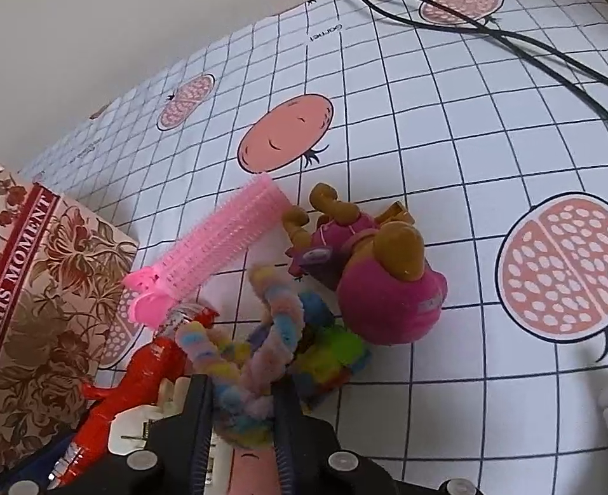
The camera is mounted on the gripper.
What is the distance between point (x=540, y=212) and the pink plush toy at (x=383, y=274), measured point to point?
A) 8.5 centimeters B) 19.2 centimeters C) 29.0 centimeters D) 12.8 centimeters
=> A)
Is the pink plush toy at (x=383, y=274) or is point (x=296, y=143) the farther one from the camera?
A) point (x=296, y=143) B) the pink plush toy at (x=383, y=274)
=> A)
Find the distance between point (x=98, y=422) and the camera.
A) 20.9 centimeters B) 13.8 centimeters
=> B)
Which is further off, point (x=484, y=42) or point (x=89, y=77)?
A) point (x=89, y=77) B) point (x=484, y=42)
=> A)
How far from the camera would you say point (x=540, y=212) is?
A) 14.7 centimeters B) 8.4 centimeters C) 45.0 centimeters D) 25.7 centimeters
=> A)
